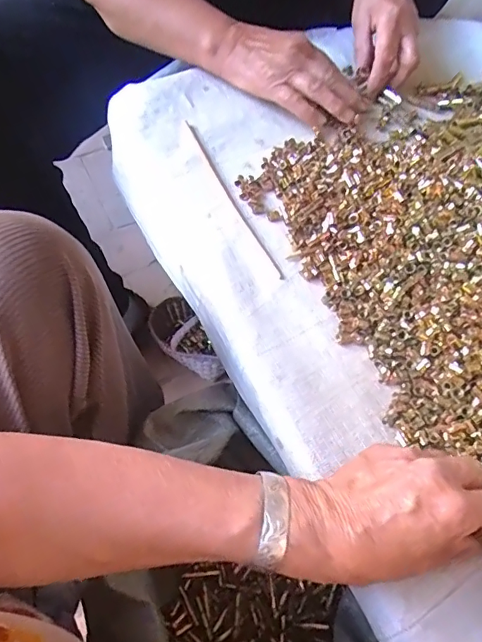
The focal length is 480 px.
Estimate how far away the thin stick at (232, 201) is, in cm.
48.1
